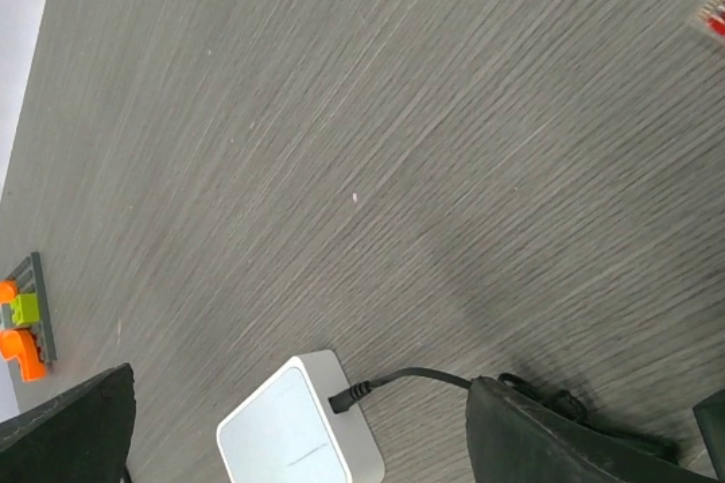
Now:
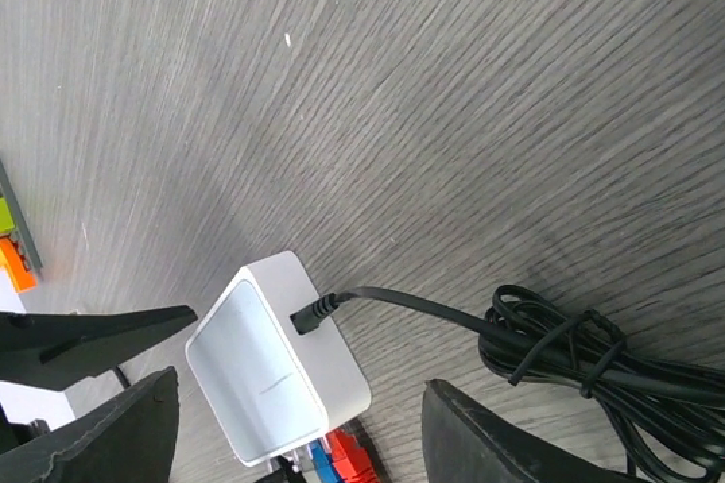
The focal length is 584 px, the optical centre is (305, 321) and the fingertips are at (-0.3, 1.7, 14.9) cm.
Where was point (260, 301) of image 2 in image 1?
[305, 384]
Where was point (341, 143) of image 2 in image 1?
[387, 271]
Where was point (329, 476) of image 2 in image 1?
out of view
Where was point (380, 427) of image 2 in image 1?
out of view
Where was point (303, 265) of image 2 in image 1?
[340, 361]
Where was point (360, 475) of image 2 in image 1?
out of view
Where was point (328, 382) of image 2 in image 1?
[353, 453]
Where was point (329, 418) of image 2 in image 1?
[352, 482]
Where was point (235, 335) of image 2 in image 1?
[272, 415]
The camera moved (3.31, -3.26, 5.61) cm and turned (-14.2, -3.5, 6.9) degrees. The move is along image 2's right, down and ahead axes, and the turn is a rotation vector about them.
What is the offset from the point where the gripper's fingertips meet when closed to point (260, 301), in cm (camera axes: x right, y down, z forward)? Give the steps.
Same point in image 1: (305, 384)
Lens distortion: small
With the camera's turn undone = (305, 384) rotated by (14.2, 3.5, -6.9) degrees = (340, 236)
Disparity in x = 340 - 260 = 80 px
Pixels from centre = 340 - 305 = 35 px
Depth = (focal length * move right - pixels from centre * move ahead) / disparity = (584 * 3.31 - 35 * 5.61) / 80 = (1933.04 - 196.35) / 80 = 1736.69 / 80 = 21.7 cm
Right of the camera = (x - centre x) * depth / focal length = (260 - 305) * 21.7 / 584 = -1.7 cm
Down from the camera = (y - centre y) * depth / focal length = (301 - 321) * 21.7 / 584 = -0.7 cm
From the fingertips = (right, down, depth) - fingertips = (-1.7, -0.7, 21.7) - (-0.3, 1.7, 14.9) = (-1.4, -2.4, 6.8) cm
Between the fingers? no
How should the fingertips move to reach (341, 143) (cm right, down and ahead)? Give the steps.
Same point in image 1: (387, 271)
Lens distortion: small
With the camera's turn undone = (387, 271) rotated by (14.2, 3.5, -6.9) degrees = (413, 105)
Disparity in x = 413 - 341 = 72 px
Pixels from centre = 413 - 305 = 108 px
Depth = (focal length * move right - pixels from centre * move ahead) / disparity = (584 * 3.31 - 108 * 5.61) / 72 = (1933.04 - 605.88) / 72 = 1327.16 / 72 = 18.4 cm
Right of the camera = (x - centre x) * depth / focal length = (341 - 305) * 18.4 / 584 = 1.1 cm
Down from the camera = (y - centre y) * depth / focal length = (143 - 321) * 18.4 / 584 = -5.6 cm
From the fingertips = (right, down, depth) - fingertips = (1.1, -5.6, 18.4) - (-0.3, 1.7, 14.9) = (1.4, -7.3, 3.5) cm
Between the fingers? no
